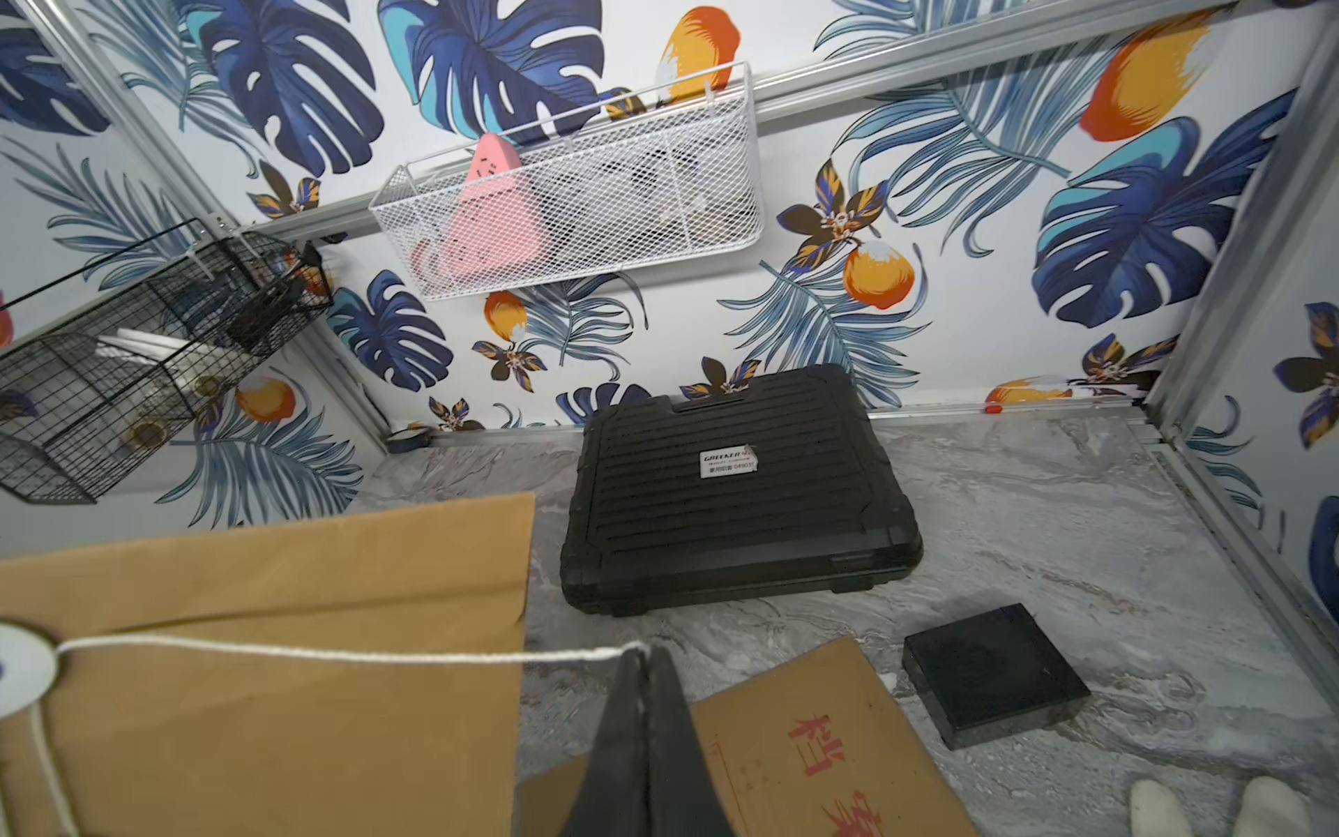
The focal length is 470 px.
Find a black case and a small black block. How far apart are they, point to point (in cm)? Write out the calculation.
Black case: at (806, 524), depth ≈ 47.4 cm
Small black block: at (997, 684), depth ≈ 37.0 cm
Gap in the image plane ≈ 15.0 cm
Depth gap = 47.4 - 37.0 = 10.4 cm
Distance = sqrt(gap in the image plane^2 + depth gap^2) = sqrt(15.0^2 + 10.4^2) = 18.3 cm
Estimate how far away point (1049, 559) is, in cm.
46.9
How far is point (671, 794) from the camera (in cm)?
6.0
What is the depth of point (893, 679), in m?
0.426
